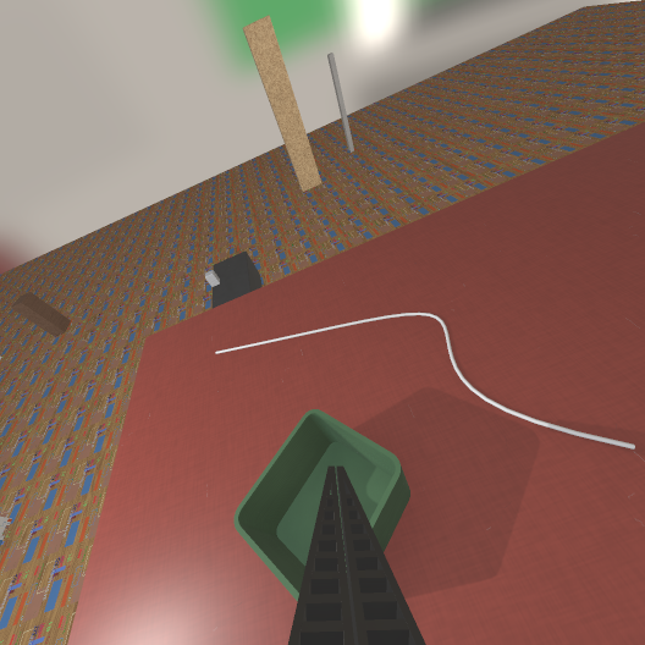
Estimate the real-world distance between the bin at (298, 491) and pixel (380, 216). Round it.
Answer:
Close to 207 centimeters.
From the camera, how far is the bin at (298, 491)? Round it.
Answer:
That's 25 centimeters.
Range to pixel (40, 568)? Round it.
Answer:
Pixel (40, 568) sits about 115 centimeters away.
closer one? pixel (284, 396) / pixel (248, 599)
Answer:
Pixel (248, 599) is nearer.
